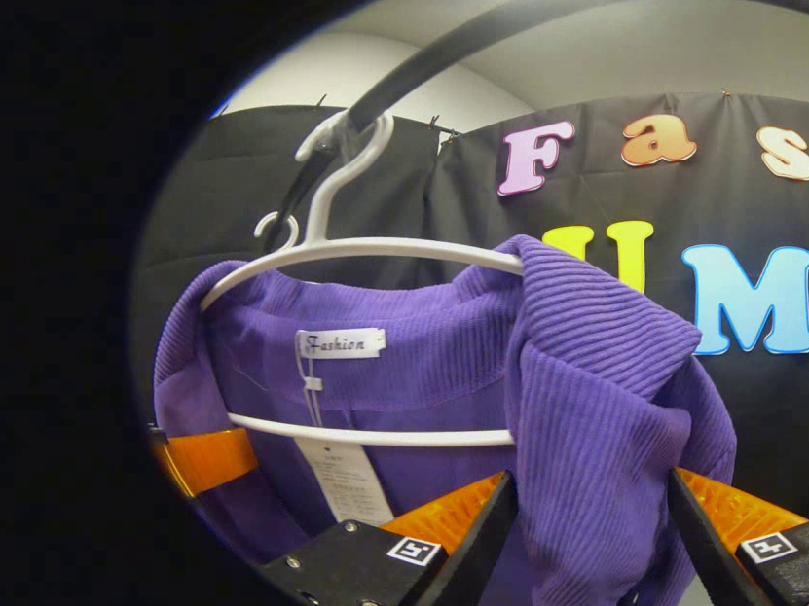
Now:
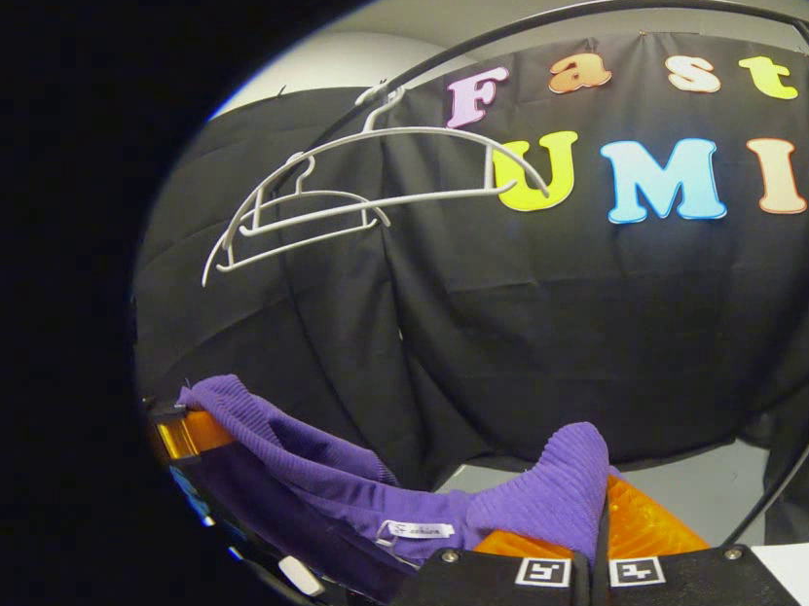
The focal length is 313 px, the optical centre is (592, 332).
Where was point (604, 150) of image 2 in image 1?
[686, 254]
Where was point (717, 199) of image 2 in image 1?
[808, 329]
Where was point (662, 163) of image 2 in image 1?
[753, 279]
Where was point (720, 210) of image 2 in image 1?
out of view
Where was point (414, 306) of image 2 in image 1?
hidden
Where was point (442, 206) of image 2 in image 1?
hidden
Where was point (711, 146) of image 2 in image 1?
[808, 258]
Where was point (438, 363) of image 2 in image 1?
hidden
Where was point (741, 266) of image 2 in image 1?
out of view
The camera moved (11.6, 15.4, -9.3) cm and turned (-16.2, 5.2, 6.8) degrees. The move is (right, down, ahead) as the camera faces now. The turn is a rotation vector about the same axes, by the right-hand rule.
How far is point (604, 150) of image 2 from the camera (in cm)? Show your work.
In image 1: (686, 254)
Lens distortion: too large to triangulate
Depth by eye ≈ 80.0 cm
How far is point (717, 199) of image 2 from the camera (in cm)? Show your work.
In image 1: (808, 329)
Lens distortion: too large to triangulate
Depth by eye ≈ 74.9 cm
